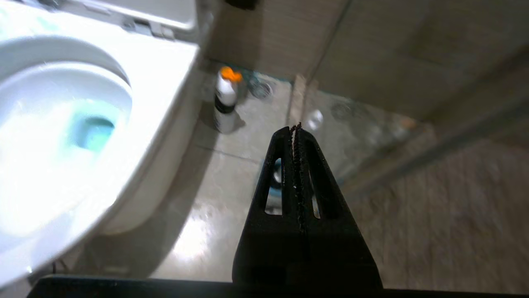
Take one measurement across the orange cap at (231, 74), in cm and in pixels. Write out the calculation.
Real span ≈ 5.9 cm
Endpoints: (220, 70), (241, 79)
Span in the image = √((241 - 220)² + (79 - 70)²) = 23 px
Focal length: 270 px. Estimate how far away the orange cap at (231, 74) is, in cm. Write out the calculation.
Distance = focal length · real span / span in the image = 270 · 5.9 / 23 = 69.3 cm
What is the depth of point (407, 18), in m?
0.71
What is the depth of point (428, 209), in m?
0.91
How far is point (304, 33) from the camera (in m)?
0.84
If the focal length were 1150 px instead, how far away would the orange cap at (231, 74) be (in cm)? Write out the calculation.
Distance = focal length · real span / span in the image = 1150 · 5.9 / 23 = 295.0 cm
